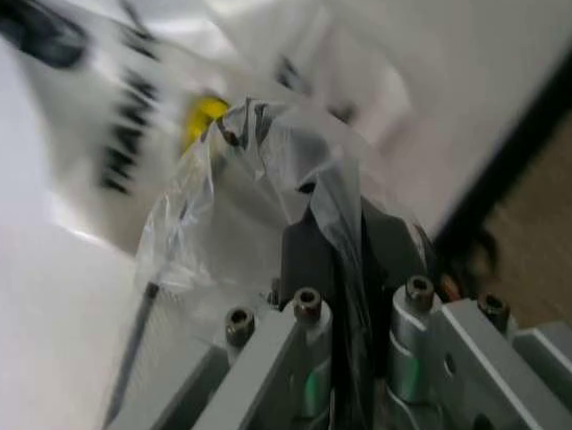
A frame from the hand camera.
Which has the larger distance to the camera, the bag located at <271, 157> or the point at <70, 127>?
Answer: point at <70, 127>
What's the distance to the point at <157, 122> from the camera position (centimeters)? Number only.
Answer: 38.3
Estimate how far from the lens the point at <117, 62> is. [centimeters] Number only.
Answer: 35.4
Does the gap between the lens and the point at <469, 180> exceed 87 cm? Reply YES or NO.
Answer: NO
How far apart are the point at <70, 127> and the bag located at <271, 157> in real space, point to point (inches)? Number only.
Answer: 12.4
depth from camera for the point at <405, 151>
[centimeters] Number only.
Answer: 39.3
